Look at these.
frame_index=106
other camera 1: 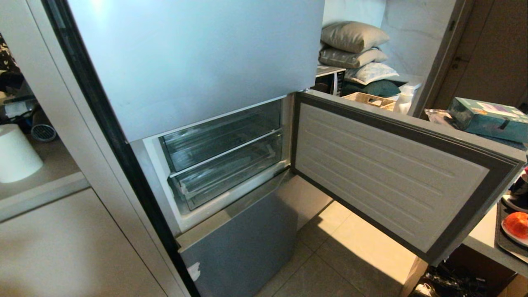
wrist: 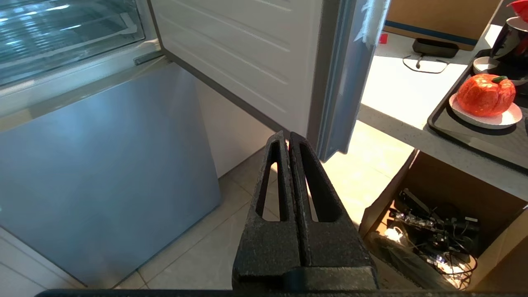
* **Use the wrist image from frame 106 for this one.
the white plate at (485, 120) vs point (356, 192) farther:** Point (356, 192)
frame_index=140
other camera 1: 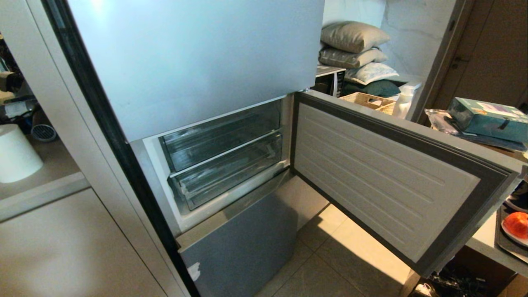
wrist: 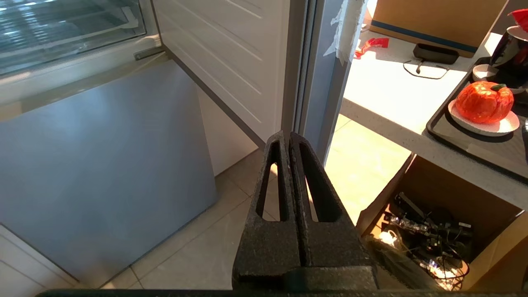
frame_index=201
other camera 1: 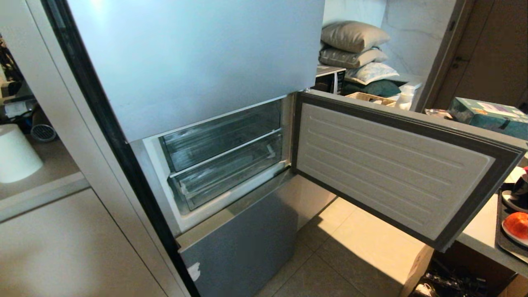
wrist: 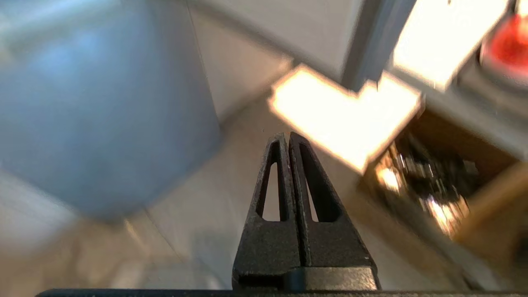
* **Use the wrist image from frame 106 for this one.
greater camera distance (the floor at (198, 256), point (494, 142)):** The floor at (198, 256)
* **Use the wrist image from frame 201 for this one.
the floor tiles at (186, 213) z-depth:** 117.3 cm
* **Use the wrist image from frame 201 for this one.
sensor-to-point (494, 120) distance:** 39.1 cm
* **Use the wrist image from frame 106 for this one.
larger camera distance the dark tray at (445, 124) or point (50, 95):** Point (50, 95)
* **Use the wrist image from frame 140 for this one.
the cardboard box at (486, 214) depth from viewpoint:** 110.6 cm
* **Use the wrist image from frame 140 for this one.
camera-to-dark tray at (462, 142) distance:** 43.4 cm
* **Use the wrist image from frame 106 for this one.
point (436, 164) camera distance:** 111.1 cm
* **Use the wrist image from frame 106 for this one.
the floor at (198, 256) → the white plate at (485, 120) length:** 111.1 cm
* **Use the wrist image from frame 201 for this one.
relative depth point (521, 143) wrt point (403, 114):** -103.7 cm
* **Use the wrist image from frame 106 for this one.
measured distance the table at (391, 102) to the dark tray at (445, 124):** 9.9 cm
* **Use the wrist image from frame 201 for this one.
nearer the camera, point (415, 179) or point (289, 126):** Point (415, 179)
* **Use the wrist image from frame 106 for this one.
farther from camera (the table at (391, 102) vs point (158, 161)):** Point (158, 161)
